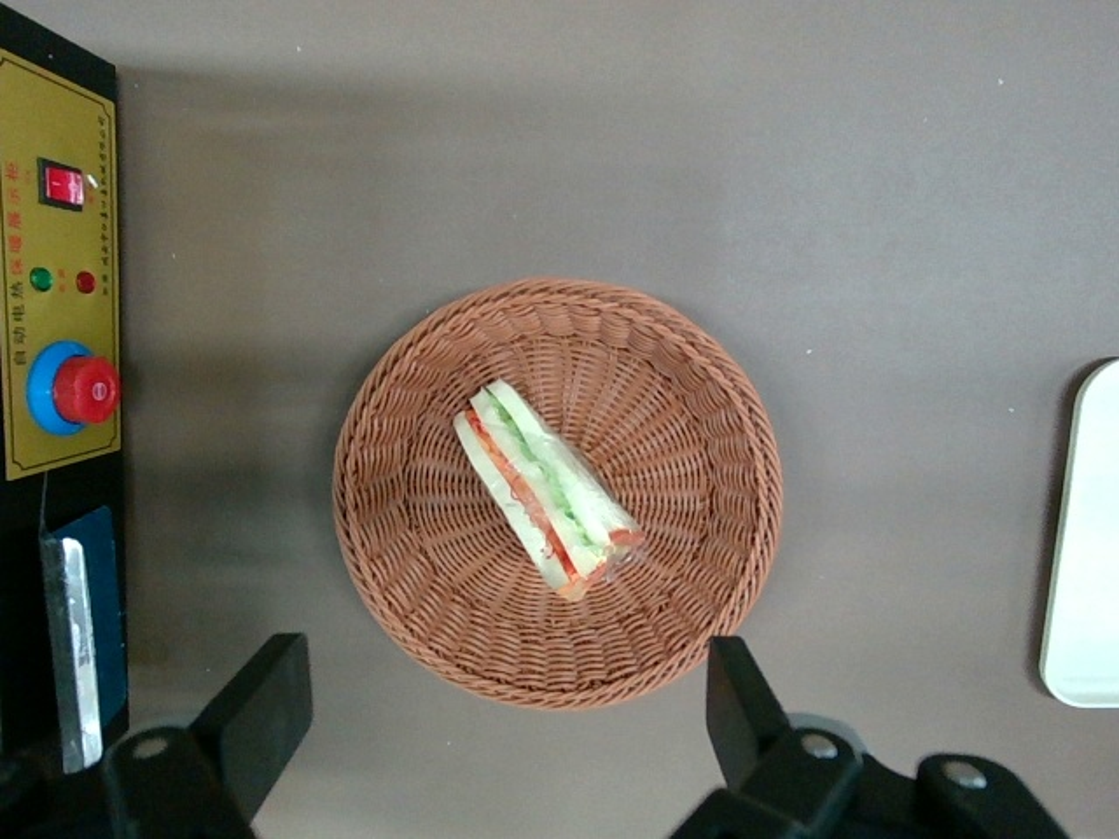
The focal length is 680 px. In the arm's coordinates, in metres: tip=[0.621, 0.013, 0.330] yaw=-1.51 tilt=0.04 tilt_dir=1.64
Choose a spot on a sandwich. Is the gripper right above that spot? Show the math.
Sandwich: at (572, 528)
Spot straight below the gripper: (558, 442)
Error right in the picture ~ 0.008 m
Error up in the picture ~ -0.042 m
Picture right, in the arm's axes = (cos(yaw), sin(yaw)) = (cos(-1.51), sin(-1.51)) = (0.061, -0.998)
Picture up, in the arm's axes = (-sin(yaw), cos(yaw)) = (0.998, 0.061)
Move = error right * picture right + error up * picture up = 0.008 * (0.061, -0.998) + (-0.042) * (0.998, 0.061) = (-0.041, -0.011) m
Target = tip + move = (0.621, 0.013) + (-0.041, -0.011) = (0.580, 0.002) m
Length of the move = sqrt((-0.041)**2 + (-0.011)**2) = 0.042 m
Lined up (within 0.02 m)? 0.042 >= 0.02, so no
